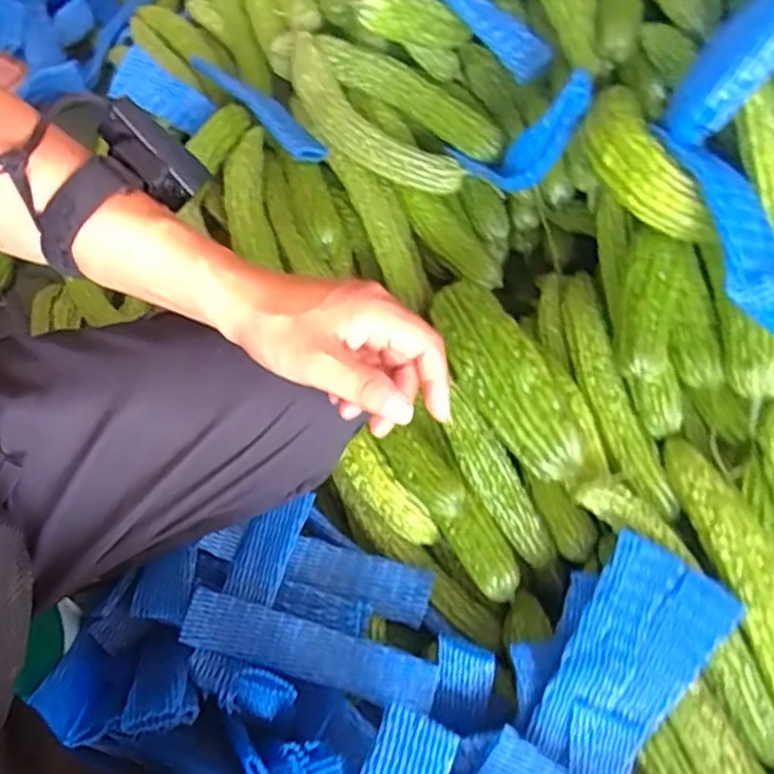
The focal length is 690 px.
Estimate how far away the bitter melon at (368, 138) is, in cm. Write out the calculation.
Endpoints: (294, 37), (460, 188)
Actual span: about 26.0 cm
Apparent span = sqrt((460 - 294)^2 + (188 - 37)^2) = 224 px
Distance from the camera = focal length * actual span / apparent span = 690 * 26.0 / 224 = 80.1 cm
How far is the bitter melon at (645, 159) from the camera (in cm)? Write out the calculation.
Endpoints: (600, 93), (705, 242)
Actual span: about 15.9 cm
Apparent span = sqrt((705 - 600)^2 + (242 - 93)^2) = 182 px
Distance from the camera = focal length * actual span / apparent span = 690 * 15.9 / 182 = 60.3 cm
